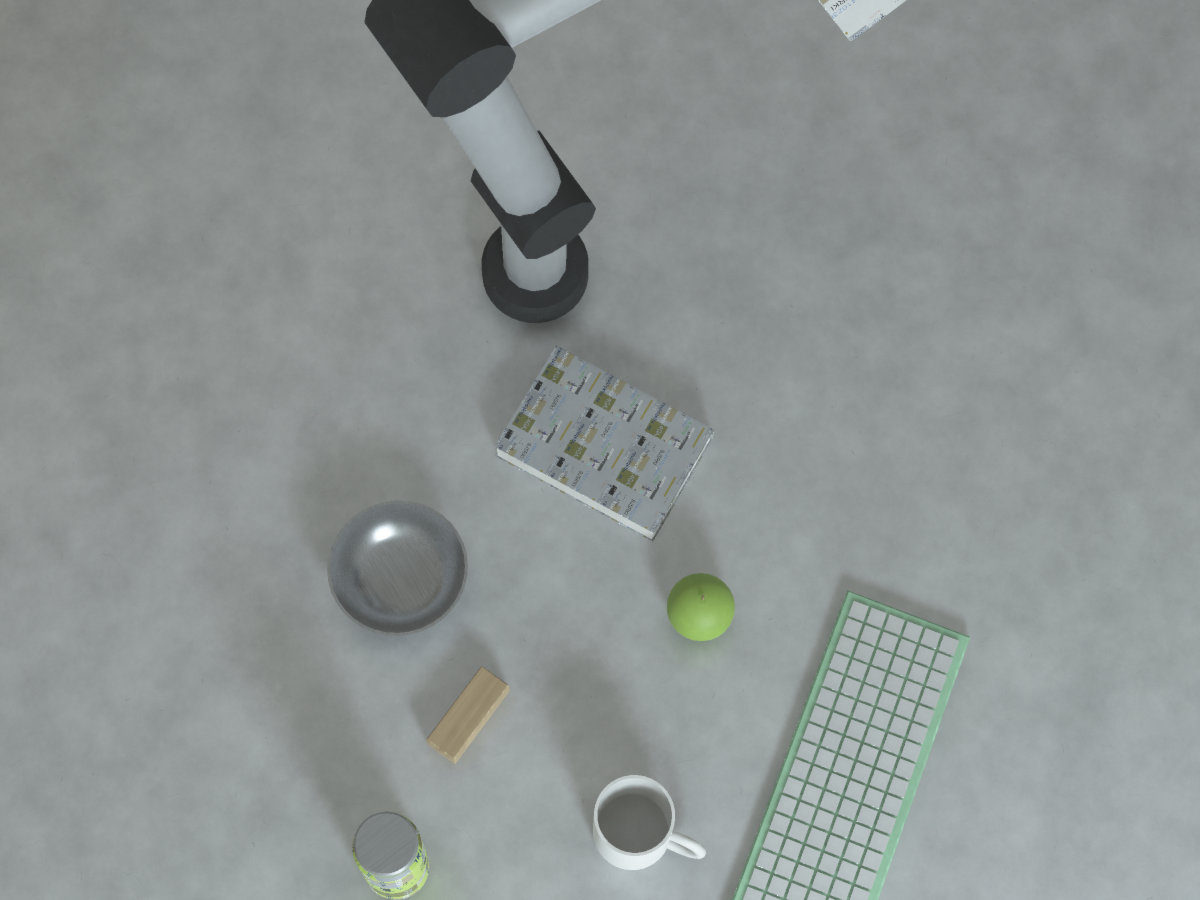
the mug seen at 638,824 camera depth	2.23 meters
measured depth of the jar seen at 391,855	2.08 meters
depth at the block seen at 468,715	2.24 meters
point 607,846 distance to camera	2.15 meters
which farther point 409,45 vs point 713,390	point 713,390
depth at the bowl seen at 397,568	2.31 meters
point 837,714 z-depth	2.26 meters
